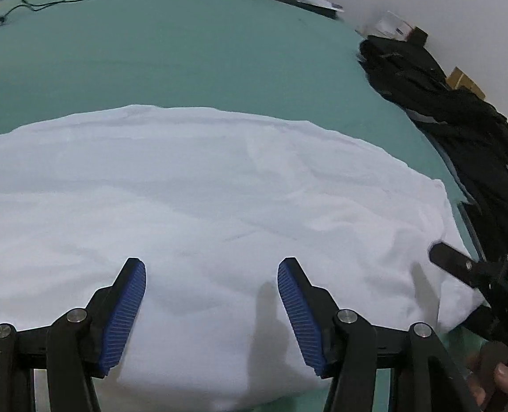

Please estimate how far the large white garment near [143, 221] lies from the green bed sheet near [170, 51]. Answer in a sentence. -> The straight-line distance between the large white garment near [143, 221] and the green bed sheet near [170, 51] is 306 millimeters.
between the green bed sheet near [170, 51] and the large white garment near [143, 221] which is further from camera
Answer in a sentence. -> When the green bed sheet near [170, 51] and the large white garment near [143, 221] are compared by camera distance, the farther is the green bed sheet.
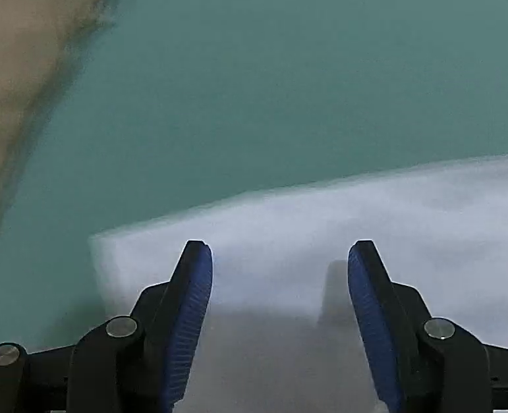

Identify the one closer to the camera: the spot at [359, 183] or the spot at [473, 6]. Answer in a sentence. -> Between the spot at [359, 183] and the spot at [473, 6], the one more in the foreground is the spot at [359, 183].
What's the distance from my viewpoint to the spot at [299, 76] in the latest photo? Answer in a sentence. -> The distance between the lens and the spot at [299, 76] in the latest photo is 168 millimeters.
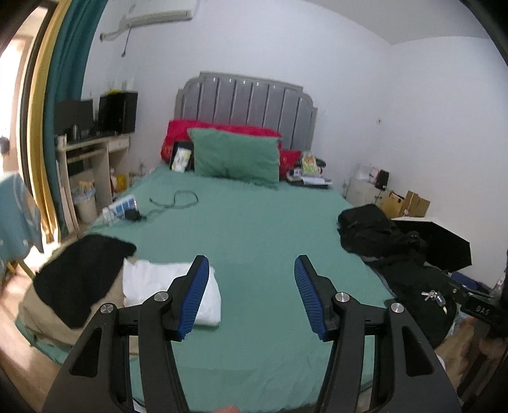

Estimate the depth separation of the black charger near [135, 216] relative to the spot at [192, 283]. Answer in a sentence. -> The camera's distance to the black charger near [135, 216] is greater than its distance to the spot at [192, 283] by 634 millimeters.
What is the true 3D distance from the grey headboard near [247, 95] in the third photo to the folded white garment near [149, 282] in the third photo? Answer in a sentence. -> The straight-line distance between the grey headboard near [247, 95] in the third photo and the folded white garment near [149, 282] in the third photo is 1849 millimeters.
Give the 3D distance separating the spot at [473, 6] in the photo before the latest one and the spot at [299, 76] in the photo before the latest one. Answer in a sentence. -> In the real scene, the spot at [473, 6] in the photo before the latest one and the spot at [299, 76] in the photo before the latest one are separated by 118 millimeters, point to point.
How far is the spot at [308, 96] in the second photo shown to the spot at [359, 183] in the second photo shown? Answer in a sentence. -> The spot at [308, 96] in the second photo shown and the spot at [359, 183] in the second photo shown sit about 45 millimeters from each other.
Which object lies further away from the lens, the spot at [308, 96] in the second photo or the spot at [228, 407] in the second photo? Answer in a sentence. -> Of the spot at [308, 96] in the second photo and the spot at [228, 407] in the second photo, the one farther from the camera is the spot at [308, 96] in the second photo.
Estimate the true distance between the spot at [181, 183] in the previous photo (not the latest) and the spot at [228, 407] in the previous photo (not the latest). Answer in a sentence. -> In the real scene, the spot at [181, 183] in the previous photo (not the latest) and the spot at [228, 407] in the previous photo (not the latest) are separated by 83 millimeters, point to point.
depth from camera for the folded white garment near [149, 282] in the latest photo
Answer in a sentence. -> In camera coordinates, the folded white garment near [149, 282] in the latest photo has a depth of 407 millimeters.
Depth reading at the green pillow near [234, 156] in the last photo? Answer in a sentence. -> The depth of the green pillow near [234, 156] in the last photo is 1330 millimeters.
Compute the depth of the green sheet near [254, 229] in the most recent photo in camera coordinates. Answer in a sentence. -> The green sheet near [254, 229] in the most recent photo sits 833 millimeters from the camera.
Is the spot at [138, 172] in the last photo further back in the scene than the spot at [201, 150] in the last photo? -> yep
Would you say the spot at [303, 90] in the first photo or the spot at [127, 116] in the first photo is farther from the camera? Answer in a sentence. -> When the spot at [303, 90] in the first photo and the spot at [127, 116] in the first photo are compared by camera distance, the farther is the spot at [303, 90] in the first photo.
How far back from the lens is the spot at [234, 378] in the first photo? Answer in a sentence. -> The distance from the camera to the spot at [234, 378] in the first photo is 129 millimeters.
